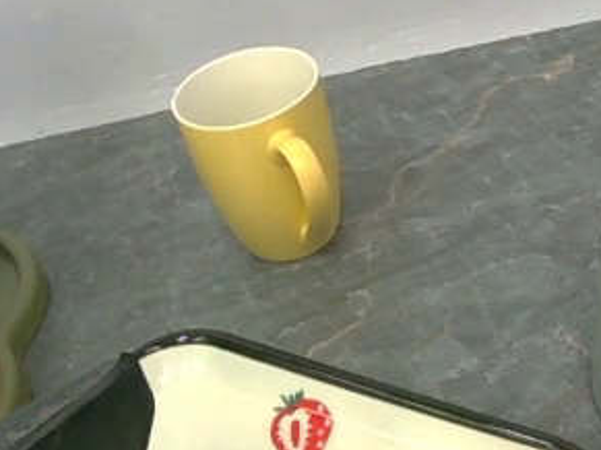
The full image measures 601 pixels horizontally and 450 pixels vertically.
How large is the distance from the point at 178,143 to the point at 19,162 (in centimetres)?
12.5

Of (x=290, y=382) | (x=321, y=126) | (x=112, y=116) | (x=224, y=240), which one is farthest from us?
(x=112, y=116)

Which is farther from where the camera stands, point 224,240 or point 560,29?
point 560,29

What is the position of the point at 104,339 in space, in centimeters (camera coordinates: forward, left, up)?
(51.0, 10.7, -6.4)

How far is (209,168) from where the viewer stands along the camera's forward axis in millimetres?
484

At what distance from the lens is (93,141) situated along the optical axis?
2.244 feet

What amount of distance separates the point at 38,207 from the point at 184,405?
240 mm

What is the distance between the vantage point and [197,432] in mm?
436

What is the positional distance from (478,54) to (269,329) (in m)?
0.286

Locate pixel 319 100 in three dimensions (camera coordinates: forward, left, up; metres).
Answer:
(0.473, -0.011, 0.065)

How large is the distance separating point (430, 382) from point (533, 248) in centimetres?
10.6

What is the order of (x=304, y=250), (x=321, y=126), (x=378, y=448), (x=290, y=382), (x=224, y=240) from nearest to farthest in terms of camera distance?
1. (x=378, y=448)
2. (x=290, y=382)
3. (x=321, y=126)
4. (x=304, y=250)
5. (x=224, y=240)

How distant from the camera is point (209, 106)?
1.657ft

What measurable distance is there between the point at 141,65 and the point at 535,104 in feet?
0.992

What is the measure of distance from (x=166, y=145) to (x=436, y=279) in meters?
0.258

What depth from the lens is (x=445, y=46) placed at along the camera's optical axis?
0.682 metres

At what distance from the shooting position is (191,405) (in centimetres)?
44.8

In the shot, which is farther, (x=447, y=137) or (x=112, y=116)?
(x=112, y=116)

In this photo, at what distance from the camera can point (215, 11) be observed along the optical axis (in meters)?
0.679

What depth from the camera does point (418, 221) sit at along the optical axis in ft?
1.719

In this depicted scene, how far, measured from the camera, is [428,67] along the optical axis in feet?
2.153

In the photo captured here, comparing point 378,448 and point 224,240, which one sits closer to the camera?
point 378,448

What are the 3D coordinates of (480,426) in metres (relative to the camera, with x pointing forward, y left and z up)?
(0.388, -0.081, -0.090)
